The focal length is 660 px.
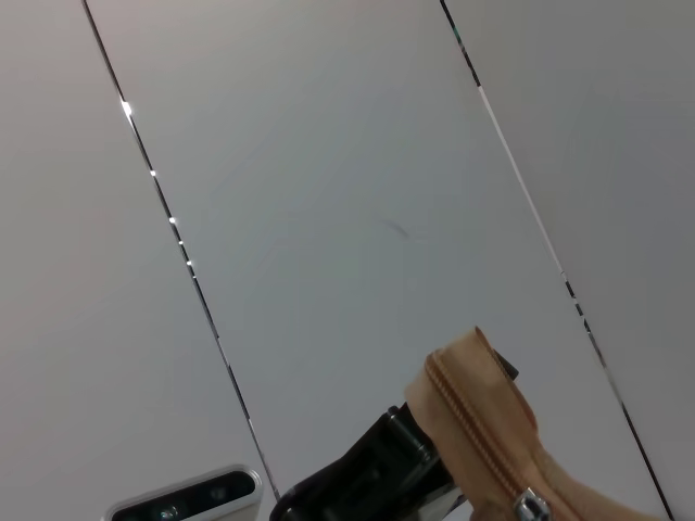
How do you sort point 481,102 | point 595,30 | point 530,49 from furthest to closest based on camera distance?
point 481,102
point 530,49
point 595,30

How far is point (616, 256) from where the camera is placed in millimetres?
689

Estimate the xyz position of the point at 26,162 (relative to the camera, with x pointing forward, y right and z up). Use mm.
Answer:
(695, -343, 105)

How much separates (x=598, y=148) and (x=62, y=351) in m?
0.579

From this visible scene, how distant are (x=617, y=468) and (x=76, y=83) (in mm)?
729

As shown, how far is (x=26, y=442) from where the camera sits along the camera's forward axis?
66.0 centimetres

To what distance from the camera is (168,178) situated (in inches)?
28.15

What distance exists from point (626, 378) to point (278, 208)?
1.407ft

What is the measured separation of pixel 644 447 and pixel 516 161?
0.356 meters

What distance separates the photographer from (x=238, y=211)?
0.721m

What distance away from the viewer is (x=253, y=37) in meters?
0.751

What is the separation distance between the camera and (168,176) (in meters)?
0.715

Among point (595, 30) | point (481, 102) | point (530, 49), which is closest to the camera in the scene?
point (595, 30)

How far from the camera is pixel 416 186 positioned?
2.475ft

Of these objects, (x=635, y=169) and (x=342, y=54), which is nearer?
(x=635, y=169)

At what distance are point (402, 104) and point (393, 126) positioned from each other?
0.028 meters

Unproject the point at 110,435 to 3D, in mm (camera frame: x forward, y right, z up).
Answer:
(673, -248, -176)

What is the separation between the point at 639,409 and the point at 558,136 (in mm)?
315

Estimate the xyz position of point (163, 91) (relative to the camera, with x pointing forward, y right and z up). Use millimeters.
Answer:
(727, -210, 187)

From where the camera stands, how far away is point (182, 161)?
720 millimetres

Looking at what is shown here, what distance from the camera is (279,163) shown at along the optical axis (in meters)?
0.735
